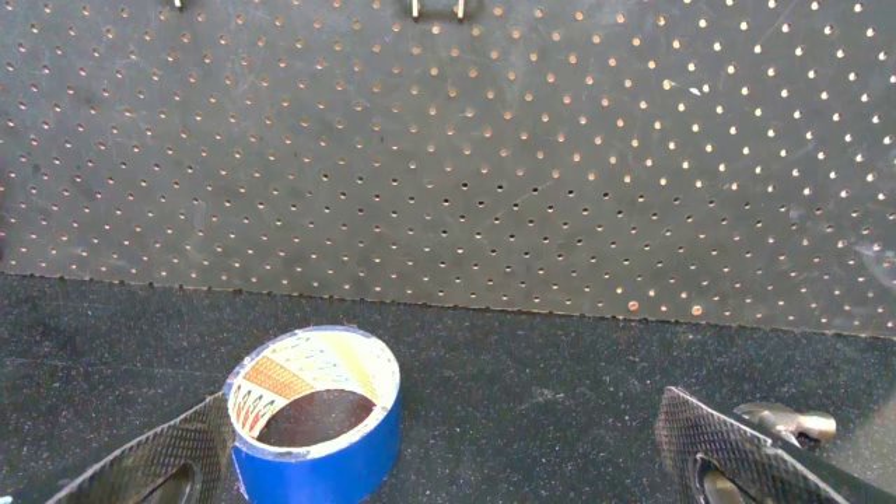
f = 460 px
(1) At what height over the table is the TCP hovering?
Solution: 15.3 centimeters
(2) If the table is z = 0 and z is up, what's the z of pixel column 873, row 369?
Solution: 0.0 centimeters
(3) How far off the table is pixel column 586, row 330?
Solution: 0.0 centimeters
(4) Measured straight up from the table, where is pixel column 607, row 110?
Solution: 16.0 centimeters
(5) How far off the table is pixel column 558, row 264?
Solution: 4.5 centimeters
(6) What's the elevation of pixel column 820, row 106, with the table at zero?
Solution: 16.9 centimeters
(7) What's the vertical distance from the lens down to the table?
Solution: 23.1 centimeters
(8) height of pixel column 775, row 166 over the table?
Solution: 13.0 centimeters
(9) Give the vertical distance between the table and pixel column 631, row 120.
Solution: 15.5 centimeters
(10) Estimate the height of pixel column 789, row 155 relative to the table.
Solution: 13.7 centimeters
